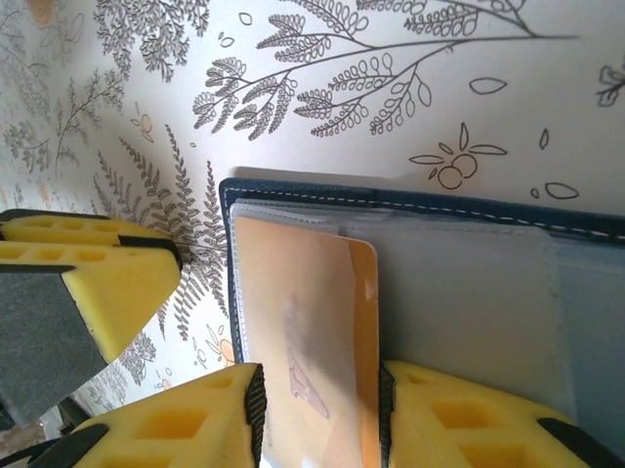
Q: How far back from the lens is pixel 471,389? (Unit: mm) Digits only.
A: 72
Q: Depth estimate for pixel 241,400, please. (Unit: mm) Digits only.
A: 71
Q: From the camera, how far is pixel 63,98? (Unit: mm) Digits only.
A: 208
